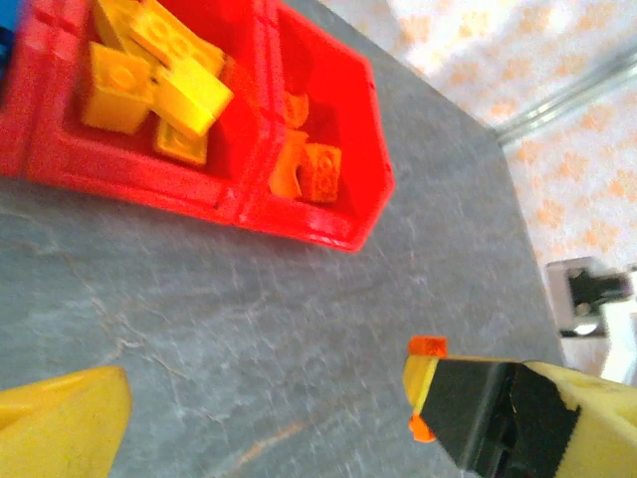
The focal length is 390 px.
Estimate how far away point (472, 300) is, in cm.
49.9
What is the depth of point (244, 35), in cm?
28.7
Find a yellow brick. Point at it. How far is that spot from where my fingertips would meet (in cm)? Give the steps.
Where the fingertips would meet: pixel (318, 384), depth: about 9.4 cm
Yellow brick: pixel (117, 92), depth: about 22.6 cm
Ahead = object depth - fingertip depth = 22.6 - 9.4 = 13.2 cm
Right of the fingertips: about -11.5 cm
Down from the fingertips: about -12.1 cm
Distance = sqrt(ahead^2 + right^2 + down^2) = sqrt(13.2^2 + (-11.5)^2 + (-12.1)^2) = 21.3 cm
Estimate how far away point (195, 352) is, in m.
0.250
